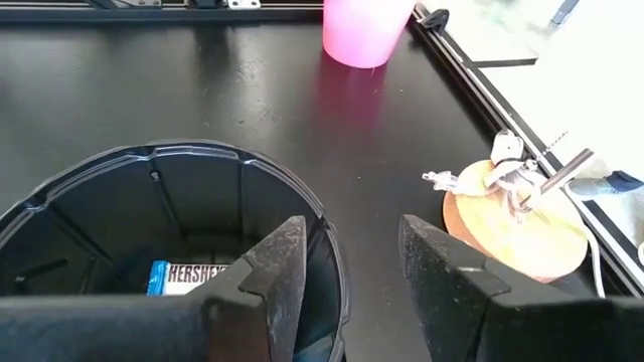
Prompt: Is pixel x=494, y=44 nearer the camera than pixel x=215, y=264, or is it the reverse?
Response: pixel x=215, y=264

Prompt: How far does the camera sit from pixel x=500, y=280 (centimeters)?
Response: 7 centimeters

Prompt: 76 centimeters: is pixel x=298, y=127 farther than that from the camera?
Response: no

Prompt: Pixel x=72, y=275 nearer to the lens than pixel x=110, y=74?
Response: yes

